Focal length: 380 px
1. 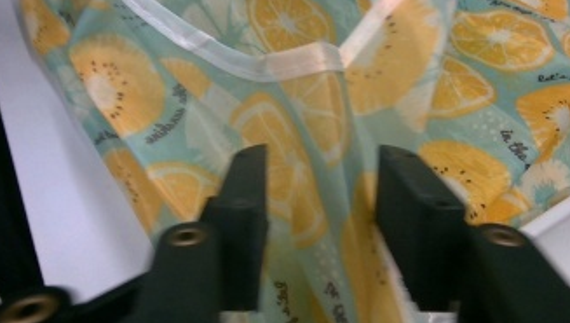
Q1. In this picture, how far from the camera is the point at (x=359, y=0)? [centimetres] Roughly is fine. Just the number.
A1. 21

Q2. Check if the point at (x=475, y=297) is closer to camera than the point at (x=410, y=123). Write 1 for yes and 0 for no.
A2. 1

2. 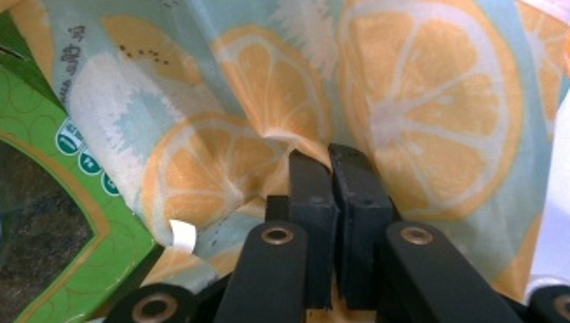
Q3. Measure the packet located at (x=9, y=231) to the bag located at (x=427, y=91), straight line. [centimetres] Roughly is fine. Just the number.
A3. 11

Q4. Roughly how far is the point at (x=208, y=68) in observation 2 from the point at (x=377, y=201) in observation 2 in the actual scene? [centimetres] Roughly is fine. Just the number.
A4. 5

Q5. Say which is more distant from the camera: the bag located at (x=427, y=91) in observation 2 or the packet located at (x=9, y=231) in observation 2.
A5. packet

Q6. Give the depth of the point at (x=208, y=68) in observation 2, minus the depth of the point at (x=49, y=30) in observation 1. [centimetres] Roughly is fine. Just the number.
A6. -12

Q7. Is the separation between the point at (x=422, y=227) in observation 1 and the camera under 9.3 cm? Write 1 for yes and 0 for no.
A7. 1

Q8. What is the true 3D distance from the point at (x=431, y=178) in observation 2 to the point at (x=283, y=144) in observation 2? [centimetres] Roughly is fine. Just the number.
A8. 3

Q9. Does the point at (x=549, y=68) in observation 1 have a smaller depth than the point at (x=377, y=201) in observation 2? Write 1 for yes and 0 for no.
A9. 0

